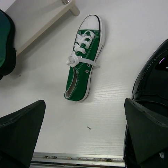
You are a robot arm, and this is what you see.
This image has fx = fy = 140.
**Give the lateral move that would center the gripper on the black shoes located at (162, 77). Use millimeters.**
Something like 157 millimeters to the right.

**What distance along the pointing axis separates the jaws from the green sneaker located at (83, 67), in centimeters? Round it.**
About 19 centimeters.

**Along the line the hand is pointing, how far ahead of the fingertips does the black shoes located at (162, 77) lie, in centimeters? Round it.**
11 centimeters.

